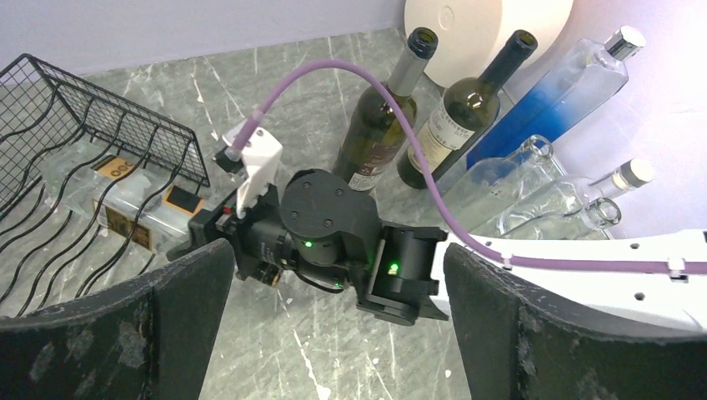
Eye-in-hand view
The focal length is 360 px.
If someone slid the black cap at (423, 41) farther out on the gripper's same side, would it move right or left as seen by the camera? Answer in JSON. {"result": "right"}
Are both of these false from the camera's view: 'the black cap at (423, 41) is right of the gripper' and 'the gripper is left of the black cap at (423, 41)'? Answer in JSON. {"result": "no"}
